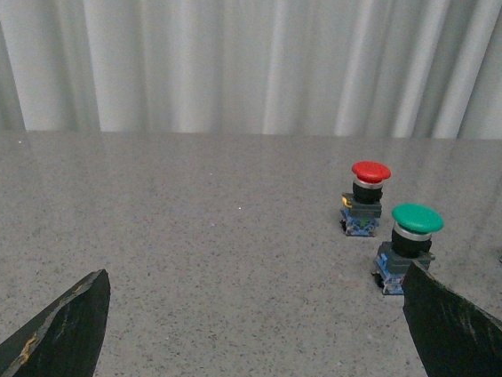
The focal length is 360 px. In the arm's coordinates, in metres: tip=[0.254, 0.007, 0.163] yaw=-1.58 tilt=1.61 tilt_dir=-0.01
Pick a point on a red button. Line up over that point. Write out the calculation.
Red button: pixel (366, 197)
Going straight down, the gripper lands: below the picture
Offset right in the picture ≈ 0.149 m
Offset up in the picture ≈ 0.248 m
Picture right, in the arm's axes = (cos(yaw), sin(yaw)) = (cos(-1.58), sin(-1.58)) = (-0.009, -1.000)
Picture up, in the arm's axes = (-sin(yaw), cos(yaw)) = (1.000, -0.009)
Move = offset right × picture right + offset up × picture up = 0.149 × (-0.009, -1.000) + 0.248 × (1.000, -0.009) = (0.247, -0.151) m
New position = tip + move = (0.254, 0.007) + (0.247, -0.151) = (0.501, -0.144) m
Distance to move = √(0.247² + (-0.151)²) = 0.289 m
Lined up to begin with (within 0.02 m)? 0.289 ≥ 0.02, so no
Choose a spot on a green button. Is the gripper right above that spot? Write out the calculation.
Green button: pixel (409, 244)
Going straight down, the gripper lands: below the picture
Offset right in the picture ≈ 0.148 m
Offset up in the picture ≈ 0.155 m
Picture right, in the arm's axes = (cos(yaw), sin(yaw)) = (cos(-1.58), sin(-1.58)) = (-0.009, -1.000)
Picture up, in the arm's axes = (-sin(yaw), cos(yaw)) = (1.000, -0.009)
Move = offset right × picture right + offset up × picture up = 0.148 × (-0.009, -1.000) + 0.155 × (1.000, -0.009) = (0.154, -0.149) m
New position = tip + move = (0.254, 0.007) + (0.154, -0.149) = (0.408, -0.142) m
Distance to move = √(0.154² + (-0.149)²) = 0.214 m
Lined up (within 0.02 m)? 0.214 ≥ 0.02, so no
